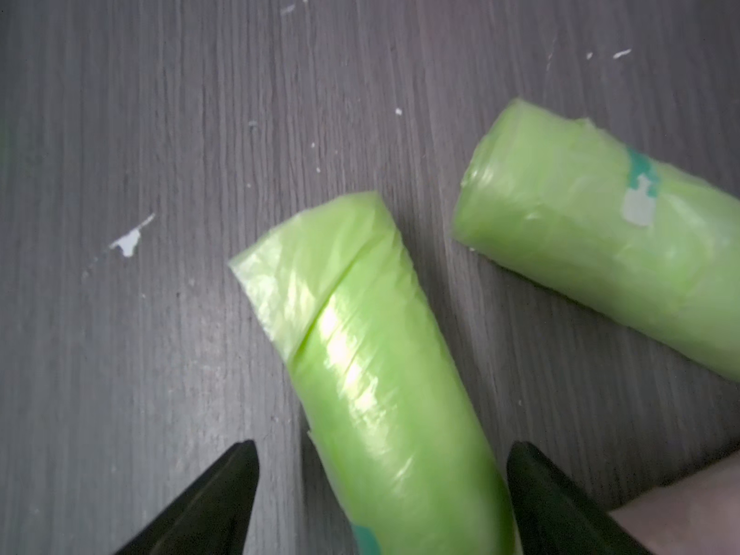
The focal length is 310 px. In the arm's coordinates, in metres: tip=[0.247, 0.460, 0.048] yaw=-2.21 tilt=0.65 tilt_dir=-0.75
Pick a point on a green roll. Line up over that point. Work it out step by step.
Green roll: pixel (369, 347)
Spot straight below the gripper: (390, 457)
Offset right in the picture ≈ -0.008 m
Offset up in the picture ≈ 0.030 m
Picture right, in the arm's axes = (cos(yaw), sin(yaw)) = (cos(-2.21), sin(-2.21)) = (-0.597, -0.803)
Picture up, in the arm's axes = (-sin(yaw), cos(yaw)) = (0.803, -0.597)
Move = offset right × picture right + offset up × picture up = -0.008 × (-0.597, -0.803) + 0.030 × (0.803, -0.597) = (0.029, -0.011) m
Goal = tip + move = (0.247, 0.460) + (0.029, -0.011) = (0.276, 0.449) m
Distance to move = √(0.029² + (-0.011)²) = 0.031 m
Lined up before moving (within 0.02 m)? 0.031 ≥ 0.02, so no
